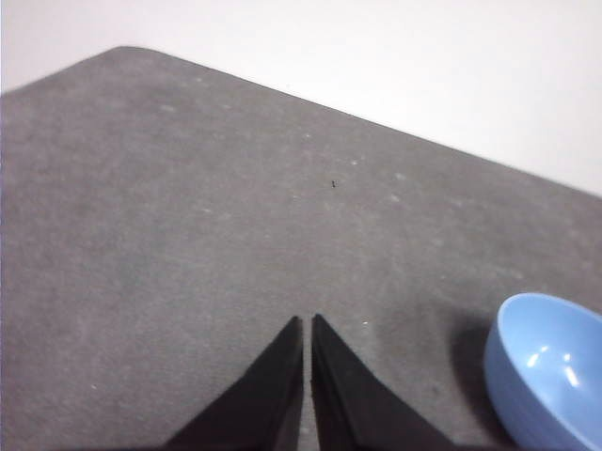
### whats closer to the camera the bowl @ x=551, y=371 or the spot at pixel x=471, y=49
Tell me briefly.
Should be the bowl @ x=551, y=371.

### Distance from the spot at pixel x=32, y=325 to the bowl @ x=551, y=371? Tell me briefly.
Just about 33.3 cm.

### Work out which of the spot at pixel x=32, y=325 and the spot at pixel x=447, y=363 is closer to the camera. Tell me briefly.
the spot at pixel x=32, y=325

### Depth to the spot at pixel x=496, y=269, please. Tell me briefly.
Around 43.3 cm.

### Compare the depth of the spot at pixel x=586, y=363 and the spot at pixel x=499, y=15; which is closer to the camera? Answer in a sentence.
Pretty sure it's the spot at pixel x=586, y=363.

